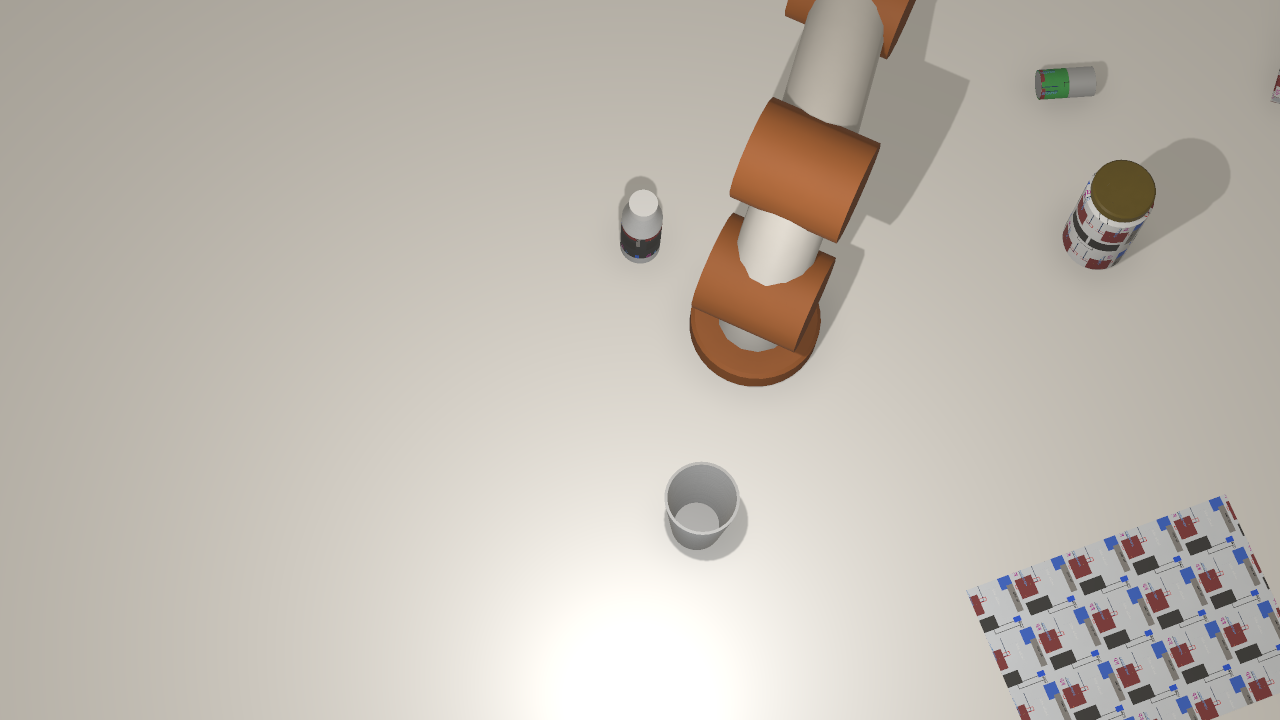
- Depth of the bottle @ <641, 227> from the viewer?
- 2.46 m
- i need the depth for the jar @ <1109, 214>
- 2.43 m
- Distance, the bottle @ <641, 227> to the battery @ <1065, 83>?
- 0.51 m
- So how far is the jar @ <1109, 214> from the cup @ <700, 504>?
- 0.51 m
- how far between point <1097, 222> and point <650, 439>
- 0.51 m
